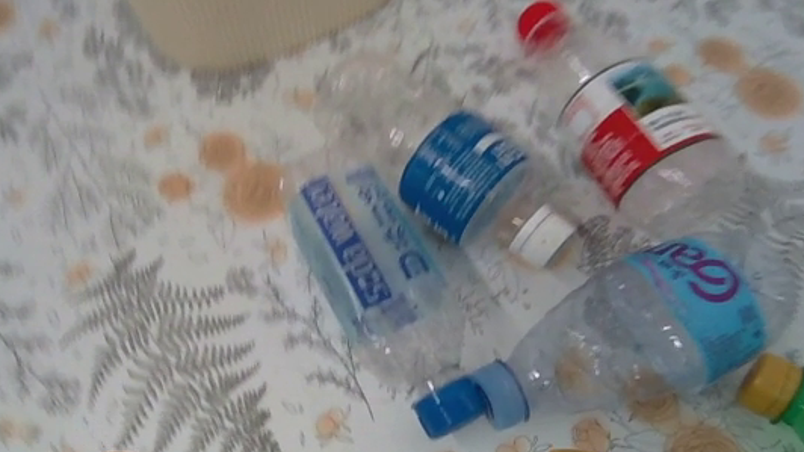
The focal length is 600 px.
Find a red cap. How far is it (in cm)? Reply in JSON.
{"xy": [543, 23], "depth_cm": 38.1}
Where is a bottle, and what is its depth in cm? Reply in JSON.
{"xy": [655, 156], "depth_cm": 29.9}
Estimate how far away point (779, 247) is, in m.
0.342
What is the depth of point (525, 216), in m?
0.311
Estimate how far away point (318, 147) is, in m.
0.395
